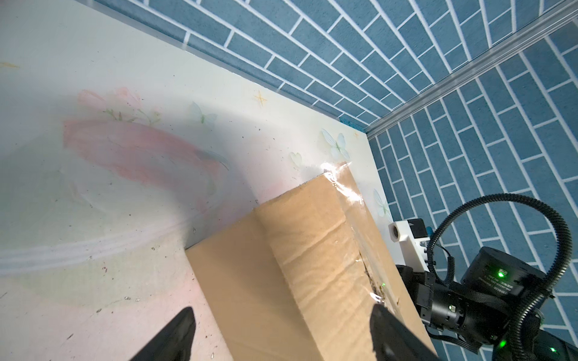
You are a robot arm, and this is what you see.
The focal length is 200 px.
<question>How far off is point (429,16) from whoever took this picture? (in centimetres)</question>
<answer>Looks like 40.4 cm.</answer>
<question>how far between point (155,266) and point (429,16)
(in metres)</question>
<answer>It comes to 0.622 m.</answer>
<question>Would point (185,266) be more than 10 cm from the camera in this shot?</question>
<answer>Yes.</answer>
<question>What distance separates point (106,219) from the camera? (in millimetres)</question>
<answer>The camera is 212 mm from point (106,219).</answer>
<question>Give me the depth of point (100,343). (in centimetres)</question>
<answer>It's roughly 18.3 cm from the lens.</answer>
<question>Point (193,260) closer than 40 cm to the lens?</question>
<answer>Yes.</answer>
